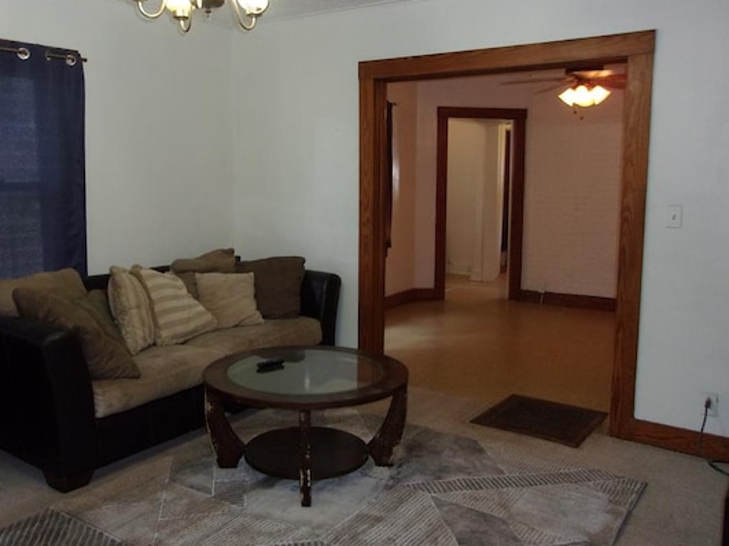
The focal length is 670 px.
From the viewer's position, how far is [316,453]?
124 inches

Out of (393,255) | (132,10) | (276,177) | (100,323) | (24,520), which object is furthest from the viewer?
(393,255)

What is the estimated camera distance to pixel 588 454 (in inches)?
138

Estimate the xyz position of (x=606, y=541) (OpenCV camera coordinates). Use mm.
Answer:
(934, 1038, 2667)

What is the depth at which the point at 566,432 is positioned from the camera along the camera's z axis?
3.79 metres

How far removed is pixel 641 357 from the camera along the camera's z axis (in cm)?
367

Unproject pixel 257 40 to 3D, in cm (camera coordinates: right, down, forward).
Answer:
(-79, -171, 488)

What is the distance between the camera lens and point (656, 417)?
3.65m

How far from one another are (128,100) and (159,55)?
0.42 metres

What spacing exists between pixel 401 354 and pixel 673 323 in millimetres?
2251

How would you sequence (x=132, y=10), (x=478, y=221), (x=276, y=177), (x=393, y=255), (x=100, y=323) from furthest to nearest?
(x=478, y=221), (x=393, y=255), (x=276, y=177), (x=132, y=10), (x=100, y=323)

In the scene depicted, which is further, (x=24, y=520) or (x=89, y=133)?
(x=89, y=133)

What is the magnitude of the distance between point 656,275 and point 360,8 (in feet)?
8.09

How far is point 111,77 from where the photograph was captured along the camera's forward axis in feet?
13.5

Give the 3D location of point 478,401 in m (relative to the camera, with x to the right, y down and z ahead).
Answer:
(0.72, 0.81, 4.29)

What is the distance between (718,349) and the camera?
3441mm

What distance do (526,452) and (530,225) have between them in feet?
14.4

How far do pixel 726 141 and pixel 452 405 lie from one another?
6.86 feet

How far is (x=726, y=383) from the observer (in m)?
3.43

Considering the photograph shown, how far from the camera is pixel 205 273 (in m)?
4.28

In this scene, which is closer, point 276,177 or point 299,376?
point 299,376

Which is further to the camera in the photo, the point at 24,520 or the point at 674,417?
the point at 674,417

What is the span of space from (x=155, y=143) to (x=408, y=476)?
275 centimetres
